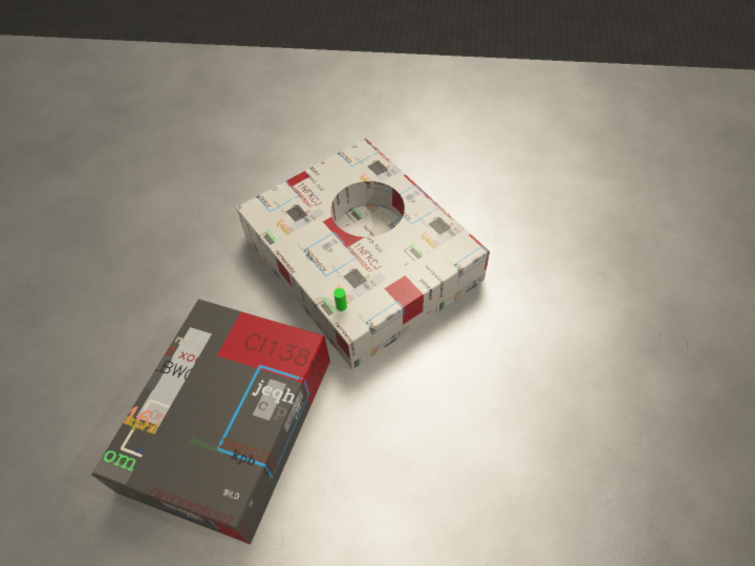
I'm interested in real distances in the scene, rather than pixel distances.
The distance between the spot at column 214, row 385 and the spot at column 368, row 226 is 14 centimeters.
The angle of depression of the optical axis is 55°.
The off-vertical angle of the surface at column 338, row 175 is 90°.
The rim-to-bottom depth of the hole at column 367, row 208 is 2 centimeters.
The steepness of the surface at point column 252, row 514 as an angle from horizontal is 90°.
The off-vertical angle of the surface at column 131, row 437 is 90°.
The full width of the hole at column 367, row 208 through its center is 4 centimeters.
